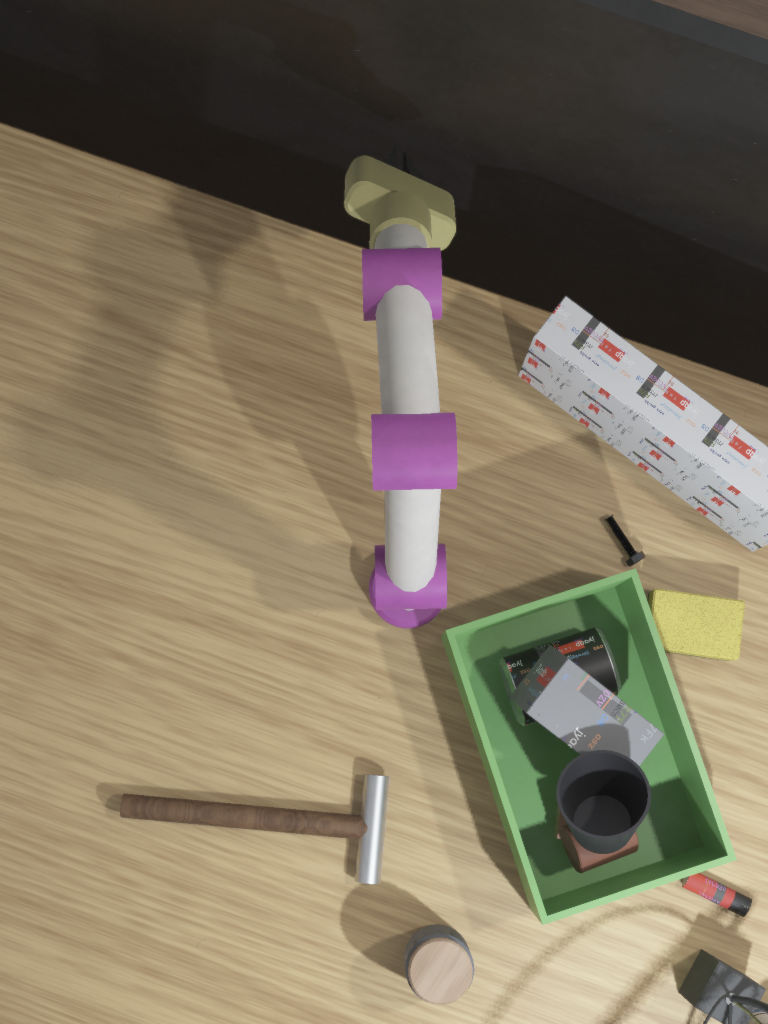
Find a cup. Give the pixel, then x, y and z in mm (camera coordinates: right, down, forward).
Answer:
(603,799), at (219, 287, 1599)

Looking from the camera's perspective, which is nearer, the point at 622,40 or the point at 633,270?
the point at 622,40

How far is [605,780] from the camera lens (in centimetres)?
157.8

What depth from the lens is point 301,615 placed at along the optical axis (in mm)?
1713

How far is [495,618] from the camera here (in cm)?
159.3

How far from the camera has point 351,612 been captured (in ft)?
5.621

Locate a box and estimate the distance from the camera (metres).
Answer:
(583, 709), 1.565 metres

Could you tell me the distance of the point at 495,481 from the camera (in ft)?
5.683

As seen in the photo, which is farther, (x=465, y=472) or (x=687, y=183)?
(x=465, y=472)

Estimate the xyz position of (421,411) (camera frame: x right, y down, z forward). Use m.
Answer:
(0.031, -0.082, 1.306)

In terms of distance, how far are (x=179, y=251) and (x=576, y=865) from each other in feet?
2.564

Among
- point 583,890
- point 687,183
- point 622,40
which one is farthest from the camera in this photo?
point 583,890

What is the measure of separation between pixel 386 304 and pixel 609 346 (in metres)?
0.296

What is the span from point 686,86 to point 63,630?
0.849 metres

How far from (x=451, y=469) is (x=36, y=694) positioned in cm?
63.5

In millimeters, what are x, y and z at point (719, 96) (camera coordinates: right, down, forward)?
(280, -347, 1341)

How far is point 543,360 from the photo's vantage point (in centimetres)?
162.2

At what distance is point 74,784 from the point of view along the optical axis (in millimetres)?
1689

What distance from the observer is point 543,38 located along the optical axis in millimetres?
1350
